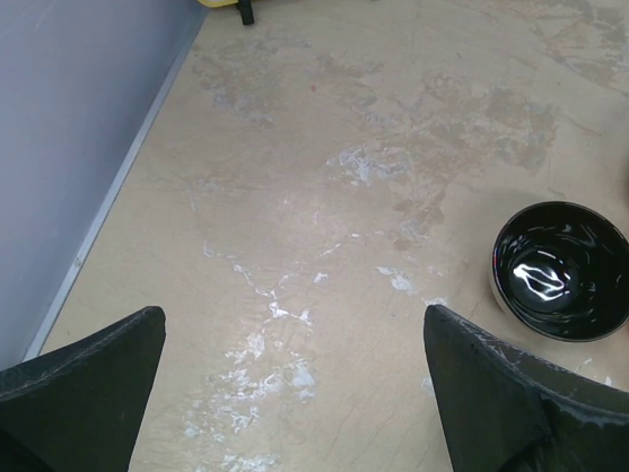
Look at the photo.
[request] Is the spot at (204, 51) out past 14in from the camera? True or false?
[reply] true
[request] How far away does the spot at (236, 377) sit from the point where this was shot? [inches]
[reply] The spot at (236, 377) sits about 14.8in away.
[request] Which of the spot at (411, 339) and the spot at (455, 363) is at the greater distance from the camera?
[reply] The spot at (411, 339) lies farther out.
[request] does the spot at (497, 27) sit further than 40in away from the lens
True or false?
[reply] false
